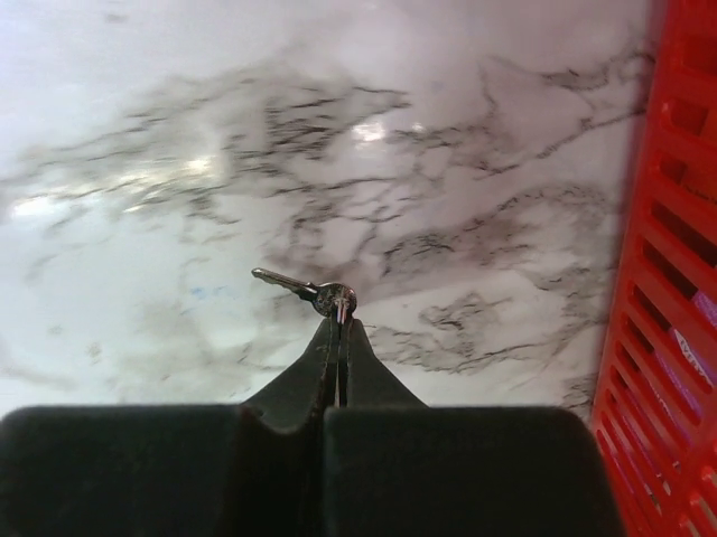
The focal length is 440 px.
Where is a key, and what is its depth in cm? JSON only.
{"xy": [332, 299], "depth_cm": 14.7}
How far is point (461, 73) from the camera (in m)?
0.12
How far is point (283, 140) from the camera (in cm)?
12.5
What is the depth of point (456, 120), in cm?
13.0
